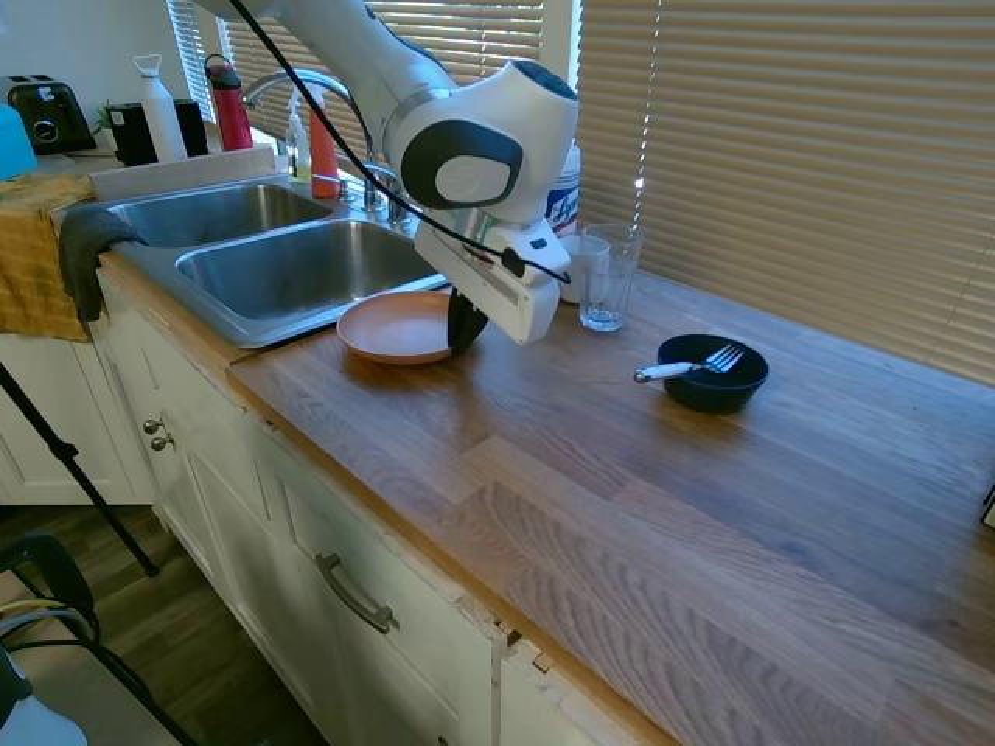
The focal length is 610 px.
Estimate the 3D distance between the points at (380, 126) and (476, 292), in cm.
20.4
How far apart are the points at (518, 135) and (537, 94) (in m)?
0.036
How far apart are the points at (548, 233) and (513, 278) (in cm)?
6.1
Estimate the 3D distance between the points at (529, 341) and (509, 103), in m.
0.231
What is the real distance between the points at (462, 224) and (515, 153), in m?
0.115
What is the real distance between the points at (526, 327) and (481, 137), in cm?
20.0
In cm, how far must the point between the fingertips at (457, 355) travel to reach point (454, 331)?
3.9
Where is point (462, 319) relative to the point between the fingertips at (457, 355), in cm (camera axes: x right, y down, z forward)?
0.8, -4.1, -4.6
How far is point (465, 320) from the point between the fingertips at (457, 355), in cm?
6.4
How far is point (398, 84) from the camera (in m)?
0.528
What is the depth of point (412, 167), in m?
0.501
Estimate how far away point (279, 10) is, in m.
0.459
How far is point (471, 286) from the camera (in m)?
0.674
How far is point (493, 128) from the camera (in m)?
0.508
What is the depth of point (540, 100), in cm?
51.5
